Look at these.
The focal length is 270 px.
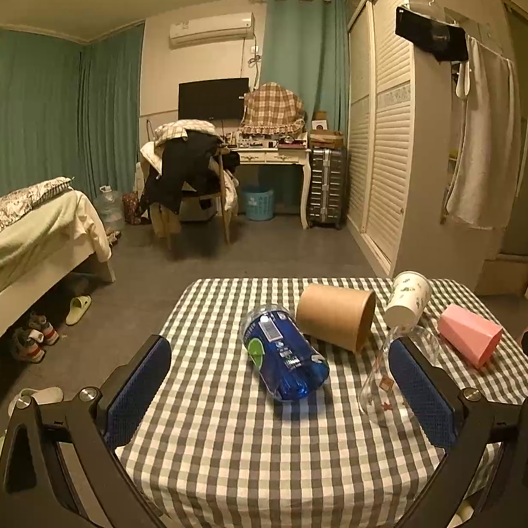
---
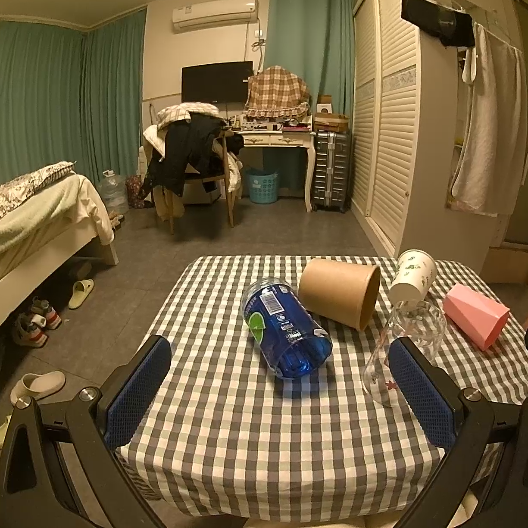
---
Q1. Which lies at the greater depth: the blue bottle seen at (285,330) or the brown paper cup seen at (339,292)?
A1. The brown paper cup.

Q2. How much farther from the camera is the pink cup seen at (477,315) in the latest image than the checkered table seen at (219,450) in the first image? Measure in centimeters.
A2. 6.9 cm.

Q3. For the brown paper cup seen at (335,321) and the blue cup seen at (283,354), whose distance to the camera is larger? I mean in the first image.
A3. The brown paper cup.

